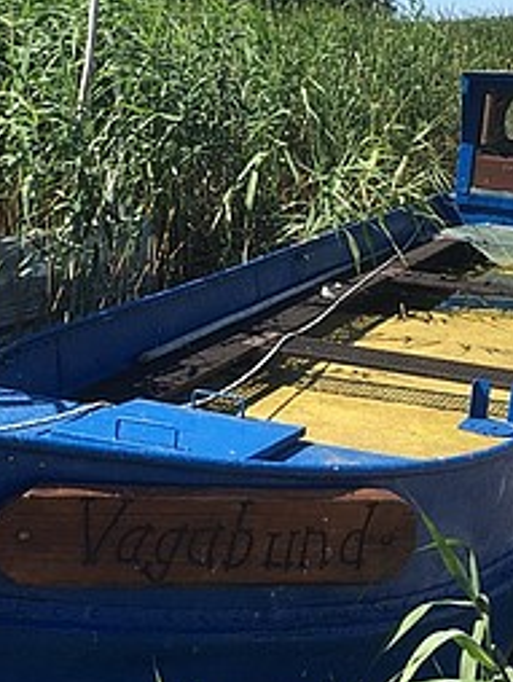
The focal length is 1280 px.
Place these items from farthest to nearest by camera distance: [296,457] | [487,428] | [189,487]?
[487,428] > [296,457] > [189,487]

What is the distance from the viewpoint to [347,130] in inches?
320

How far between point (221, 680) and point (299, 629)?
0.24m

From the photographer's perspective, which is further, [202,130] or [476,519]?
[202,130]

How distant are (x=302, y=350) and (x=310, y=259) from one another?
1433mm

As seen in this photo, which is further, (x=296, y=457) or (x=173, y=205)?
(x=173, y=205)

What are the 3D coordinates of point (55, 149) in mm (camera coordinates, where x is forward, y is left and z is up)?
(5152, 819, 782)

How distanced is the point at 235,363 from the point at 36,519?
8.99 ft

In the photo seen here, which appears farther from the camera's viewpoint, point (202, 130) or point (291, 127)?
point (291, 127)

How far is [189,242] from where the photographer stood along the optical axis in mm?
6745

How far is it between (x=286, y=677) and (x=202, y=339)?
8.00 feet

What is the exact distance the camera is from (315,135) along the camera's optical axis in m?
7.81

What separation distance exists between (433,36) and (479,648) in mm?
9296

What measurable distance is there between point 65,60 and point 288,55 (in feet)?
8.52

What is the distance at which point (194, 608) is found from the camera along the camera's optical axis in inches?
122

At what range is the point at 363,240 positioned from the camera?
294 inches

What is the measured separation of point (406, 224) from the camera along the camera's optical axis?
26.6 feet

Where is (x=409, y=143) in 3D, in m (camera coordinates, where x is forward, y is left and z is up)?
(9.54, -1.13, 1.46)

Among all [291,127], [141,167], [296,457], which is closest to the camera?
[296,457]

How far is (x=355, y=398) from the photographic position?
5.20 metres

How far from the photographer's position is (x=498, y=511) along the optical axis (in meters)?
4.05

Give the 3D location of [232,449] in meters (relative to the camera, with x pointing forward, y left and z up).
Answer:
(3.34, 0.06, -0.28)

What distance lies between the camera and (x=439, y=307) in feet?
23.4
